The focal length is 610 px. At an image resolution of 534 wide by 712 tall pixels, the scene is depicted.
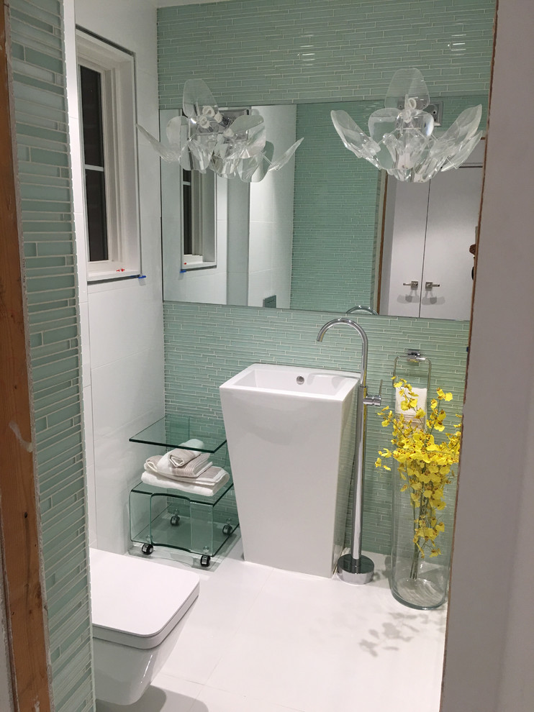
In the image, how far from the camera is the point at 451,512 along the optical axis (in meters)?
2.46

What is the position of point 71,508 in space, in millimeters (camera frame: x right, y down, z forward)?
(-329, 256, 1023)

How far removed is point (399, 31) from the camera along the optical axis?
2.36 meters

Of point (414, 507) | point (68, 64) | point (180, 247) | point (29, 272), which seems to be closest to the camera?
point (29, 272)

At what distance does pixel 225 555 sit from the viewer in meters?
2.80

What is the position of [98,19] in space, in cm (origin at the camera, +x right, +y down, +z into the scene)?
(-62, -124, 224)

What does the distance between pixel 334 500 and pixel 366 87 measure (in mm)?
1685

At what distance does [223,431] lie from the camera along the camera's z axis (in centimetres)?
295

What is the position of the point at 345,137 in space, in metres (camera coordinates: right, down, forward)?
(0.30, -0.83, 2.29)

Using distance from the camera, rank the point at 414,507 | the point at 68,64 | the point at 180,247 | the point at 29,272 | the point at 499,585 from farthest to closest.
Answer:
the point at 180,247
the point at 414,507
the point at 68,64
the point at 29,272
the point at 499,585

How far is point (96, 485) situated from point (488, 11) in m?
2.37

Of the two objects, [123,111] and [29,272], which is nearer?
[29,272]

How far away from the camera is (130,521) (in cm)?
276

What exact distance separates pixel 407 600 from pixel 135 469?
131 cm

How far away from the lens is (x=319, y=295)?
105 inches

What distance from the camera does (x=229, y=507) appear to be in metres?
3.03

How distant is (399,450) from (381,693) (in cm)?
83

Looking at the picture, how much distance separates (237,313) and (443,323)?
0.92 meters

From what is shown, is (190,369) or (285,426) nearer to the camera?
(285,426)

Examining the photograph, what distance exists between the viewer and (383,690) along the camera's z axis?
78.4 inches

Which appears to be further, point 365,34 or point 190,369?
point 190,369

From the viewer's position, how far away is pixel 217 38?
8.57ft

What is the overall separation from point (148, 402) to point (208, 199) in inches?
38.7
